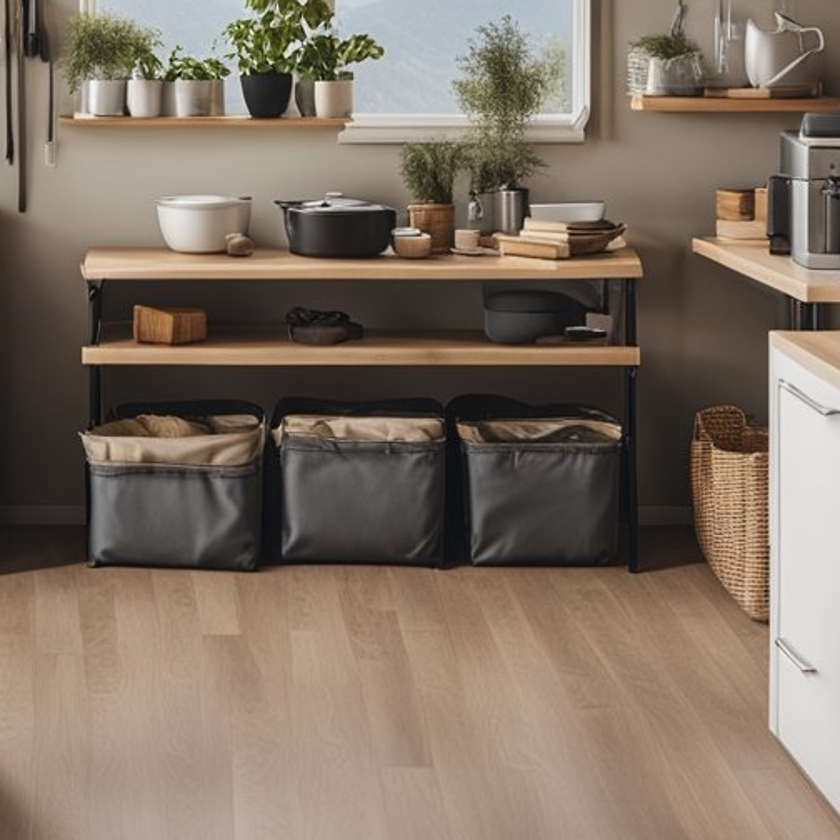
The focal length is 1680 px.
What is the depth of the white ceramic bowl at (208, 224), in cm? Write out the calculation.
Opposite edges: (157, 224), (249, 224)
Actual size ≈ 25.8 cm
Apparent size = 249 − 157 = 92 px
Distance from the camera = focal length × actual size / apparent size = 1680 × 25.8 / 92 = 471.1 cm
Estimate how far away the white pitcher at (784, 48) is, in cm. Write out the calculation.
Opposite edges: (743, 50), (824, 50)
Actual size ≈ 23.5 cm
Apparent size = 824 − 743 = 81 px
Distance from the camera = focal length × actual size / apparent size = 1680 × 23.5 / 81 = 487.4 cm
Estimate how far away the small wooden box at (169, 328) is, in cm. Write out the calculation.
Opposite edges: (131, 324), (208, 330)
Actual size ≈ 21.2 cm
Apparent size = √((208 − 131)² + (330 − 324)²) = 77 px
Distance from the camera = focal length × actual size / apparent size = 1680 × 21.2 / 77 = 462.5 cm
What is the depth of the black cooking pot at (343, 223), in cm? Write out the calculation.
Opposite edges: (283, 225), (396, 225)
Actual size ≈ 31.6 cm
Apparent size = 396 − 283 = 113 px
Distance from the camera = focal length × actual size / apparent size = 1680 × 31.6 / 113 = 469.8 cm
